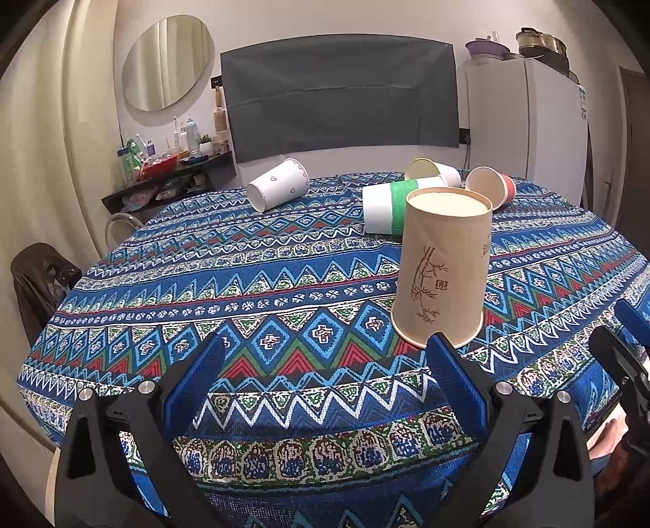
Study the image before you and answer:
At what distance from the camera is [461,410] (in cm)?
7.0

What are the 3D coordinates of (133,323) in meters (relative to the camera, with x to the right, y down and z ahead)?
(-0.183, 0.056, 0.185)

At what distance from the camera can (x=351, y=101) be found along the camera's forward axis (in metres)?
0.99

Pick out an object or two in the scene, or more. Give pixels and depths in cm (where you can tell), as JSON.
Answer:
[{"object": "patterned tablecloth", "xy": [243, 292], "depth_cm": 21.7}, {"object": "white fridge", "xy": [524, 122]}, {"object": "cluttered shelf", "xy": [170, 174], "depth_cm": 89.3}, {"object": "tan paper cup", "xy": [440, 268], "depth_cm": 11.9}]

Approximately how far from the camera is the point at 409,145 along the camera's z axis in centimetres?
110.7

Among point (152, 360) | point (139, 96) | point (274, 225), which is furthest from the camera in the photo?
point (139, 96)

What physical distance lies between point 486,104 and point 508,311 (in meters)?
1.23

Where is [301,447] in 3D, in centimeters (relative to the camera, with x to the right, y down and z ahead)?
(-1.1, 9.0, 9.9)

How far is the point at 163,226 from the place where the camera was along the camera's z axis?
1.387 ft

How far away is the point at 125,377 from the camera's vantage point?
0.426ft

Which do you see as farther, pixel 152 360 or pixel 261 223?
pixel 261 223

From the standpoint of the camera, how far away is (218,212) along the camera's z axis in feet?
1.44

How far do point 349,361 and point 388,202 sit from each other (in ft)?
0.54

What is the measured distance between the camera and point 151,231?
409 mm

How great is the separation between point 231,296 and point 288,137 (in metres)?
1.07

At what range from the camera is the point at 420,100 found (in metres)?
0.98

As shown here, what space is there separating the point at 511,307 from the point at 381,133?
1.14 m

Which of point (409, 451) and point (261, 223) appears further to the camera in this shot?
point (261, 223)
